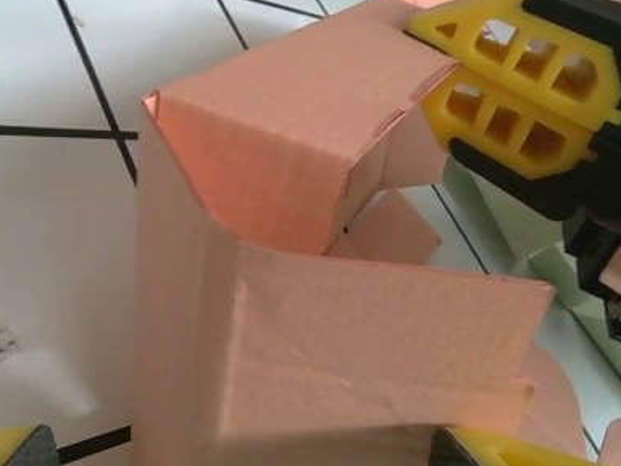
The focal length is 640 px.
- farther from lens, the point at [608, 58] or the point at [492, 303]: point at [608, 58]
- farther from lens, the point at [152, 168] or the point at [42, 271]: point at [42, 271]
- farther from lens, the point at [436, 450] or the point at [584, 68]: point at [584, 68]
- measured depth of the point at [171, 449] (mm): 110
